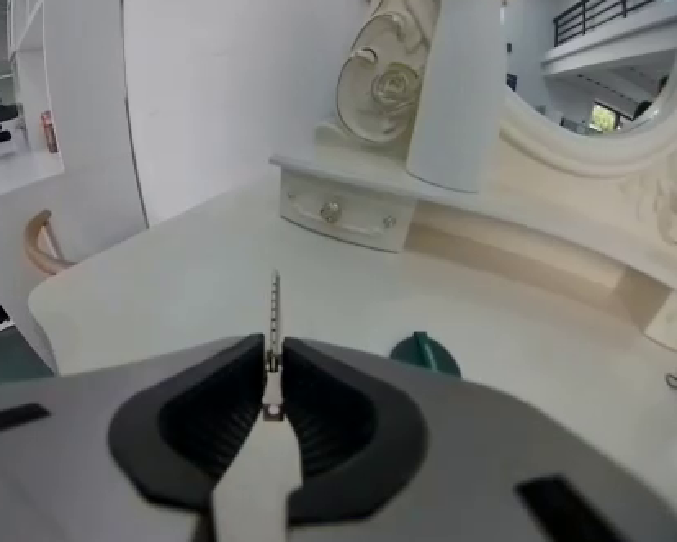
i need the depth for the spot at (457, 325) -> Looks like 232 mm.
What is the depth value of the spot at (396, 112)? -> About 294 mm from the camera.
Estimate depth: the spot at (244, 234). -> About 292 mm.
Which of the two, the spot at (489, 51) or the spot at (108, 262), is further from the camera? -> The spot at (108, 262) is further away.
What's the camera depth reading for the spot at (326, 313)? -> Looks like 219 mm.
